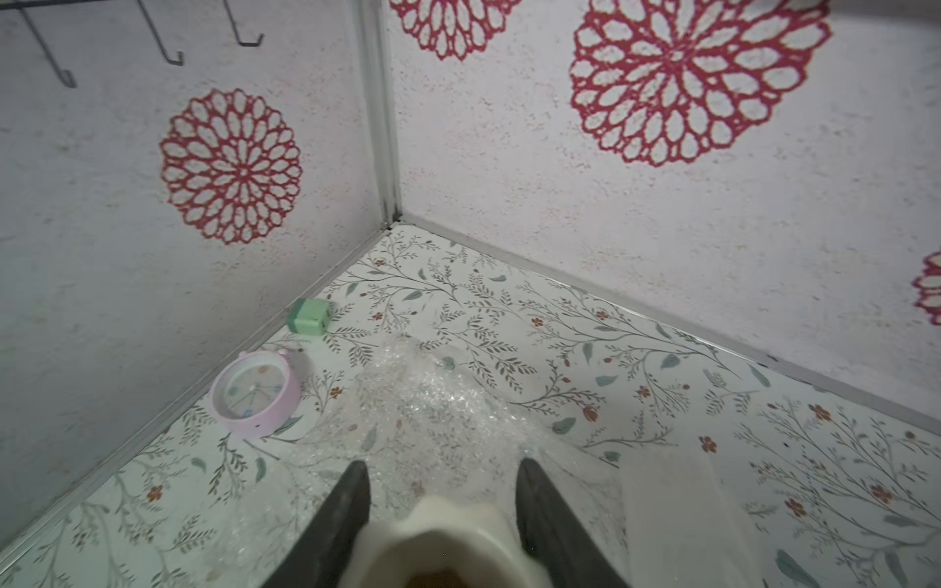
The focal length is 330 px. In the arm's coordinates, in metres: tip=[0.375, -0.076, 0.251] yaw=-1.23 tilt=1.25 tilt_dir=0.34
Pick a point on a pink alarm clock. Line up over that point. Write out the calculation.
Pink alarm clock: at (253, 399)
Spot straight below the gripper: (445, 583)
Error right in the image ≈ -0.204 m
Error up in the image ≈ 0.141 m
Image right, in the arm's axes = (cos(yaw), sin(yaw)) = (cos(-1.23), sin(-1.23)) = (0.334, -0.942)
Image up, in the arm's axes = (-sin(yaw), cos(yaw)) = (0.942, 0.334)
Move = error right · image right + error up · image up = -0.204 · (0.334, -0.942) + 0.141 · (0.942, 0.334) = (0.065, 0.239) m
Goal = tip + move = (0.375, -0.076) + (0.065, 0.239) = (0.440, 0.163) m
Distance to move = √(0.065² + 0.239²) = 0.248 m
Lined up to begin with (within 0.02 m)? 0.248 ≥ 0.02, so no
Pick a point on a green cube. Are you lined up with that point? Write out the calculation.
Green cube: at (309, 317)
Spot straight below the gripper: (445, 583)
Error right in the image ≈ -0.177 m
Error up in the image ≈ 0.247 m
Image right, in the arm's axes = (cos(yaw), sin(yaw)) = (cos(-1.23), sin(-1.23)) = (0.334, -0.942)
Image up, in the arm's axes = (-sin(yaw), cos(yaw)) = (0.942, 0.334)
Move = error right · image right + error up · image up = -0.177 · (0.334, -0.942) + 0.247 · (0.942, 0.334) = (0.174, 0.249) m
Goal = tip + move = (0.375, -0.076) + (0.174, 0.249) = (0.549, 0.173) m
Distance to move = √(0.174² + 0.249²) = 0.304 m
Lined up (within 0.02 m)? 0.304 ≥ 0.02, so no
